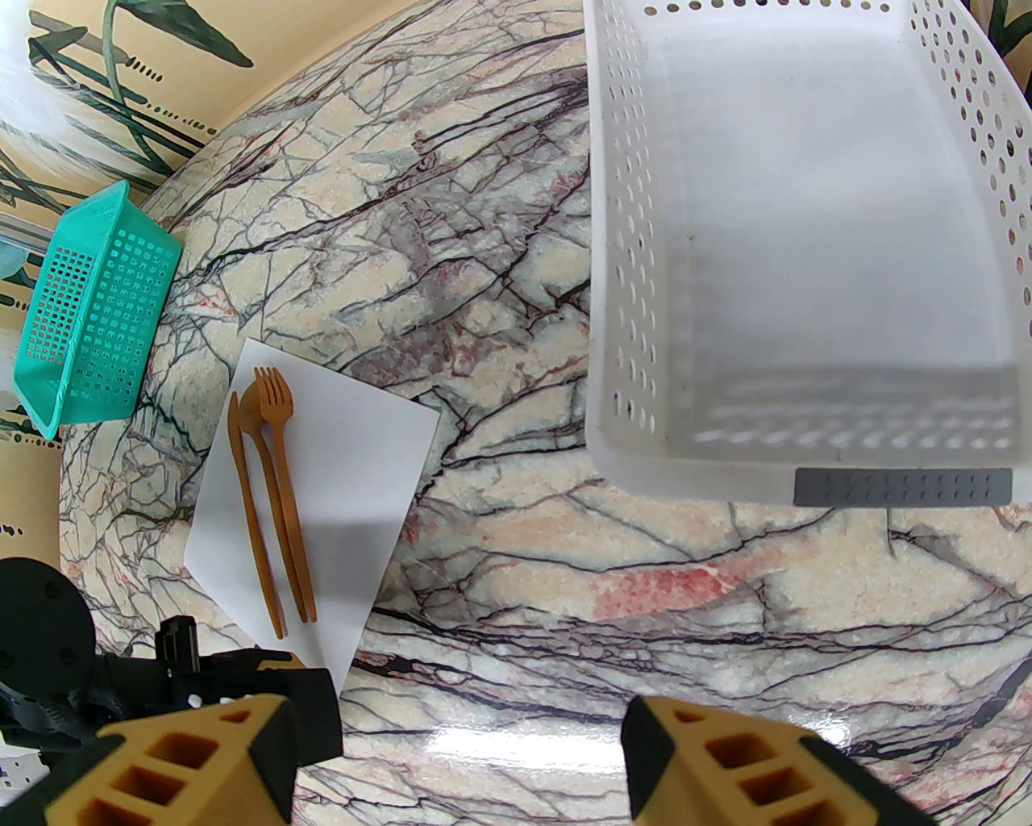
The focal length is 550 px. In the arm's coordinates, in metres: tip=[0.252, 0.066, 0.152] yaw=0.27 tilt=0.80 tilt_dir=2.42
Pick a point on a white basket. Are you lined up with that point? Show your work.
White basket: at (601, 322)
Where the gripper would land, going straight down: (645, 579)
Error right in the picture: about 0.006 m (measured in the arm's xy plane; from this camera angle, the point appears left of the landing spot)
Error up in the picture: about 0.090 m
Picture right, in the arm's axes = (cos(yaw), sin(yaw)) = (cos(0.27), sin(0.27)) = (0.964, 0.267)
Picture up, in the arm's axes = (-sin(yaw), cos(yaw)) = (-0.267, 0.964)
Move = error right * picture right + error up * picture up = 0.006 * (0.964, 0.267) + 0.090 * (-0.267, 0.964) = (-0.018, 0.088) m
Goal = tip + move = (0.252, 0.066) + (-0.018, 0.088) = (0.234, 0.154) m
Length of the move = sqrt((-0.018)^2 + 0.088^2) = 0.090 m
Lined up (within 0.02 m)? 0.090 >= 0.02, so no
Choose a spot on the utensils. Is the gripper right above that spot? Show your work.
Utensils: at (270, 501)
Where the gripper would land, going straight down: (645, 579)
Error right in the picture: about -0.246 m
Error up in the picture: about 0.038 m
Picture right, in the arm's axes = (cos(yaw), sin(yaw)) = (cos(0.27), sin(0.27)) = (0.964, 0.267)
Picture up, in the arm's axes = (-sin(yaw), cos(yaw)) = (-0.267, 0.964)
Move = error right * picture right + error up * picture up = -0.246 * (0.964, 0.267) + 0.038 * (-0.267, 0.964) = (-0.247, -0.029) m
Goal = tip + move = (0.252, 0.066) + (-0.247, -0.029) = (0.005, 0.037) m
Length of the move = sqrt((-0.247)^2 + (-0.029)^2) = 0.249 m
Lined up (within 0.02 m)? 0.249 >= 0.02, so no
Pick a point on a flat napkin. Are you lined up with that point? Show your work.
Flat napkin: at (355, 475)
Where the gripper would land, going straight down: (645, 579)
Error right in the picture: about -0.167 m
Error up in the picture: about 0.053 m
Picture right, in the arm's axes = (cos(yaw), sin(yaw)) = (cos(0.27), sin(0.27)) = (0.964, 0.267)
Picture up, in the arm's axes = (-sin(yaw), cos(yaw)) = (-0.267, 0.964)
Move = error right * picture right + error up * picture up = -0.167 * (0.964, 0.267) + 0.053 * (-0.267, 0.964) = (-0.175, 0.007) m
Goal = tip + move = (0.252, 0.066) + (-0.175, 0.007) = (0.077, 0.073) m
Length of the move = sqrt((-0.175)^2 + 0.007^2) = 0.175 m
Lined up (within 0.02 m)? 0.175 >= 0.02, so no
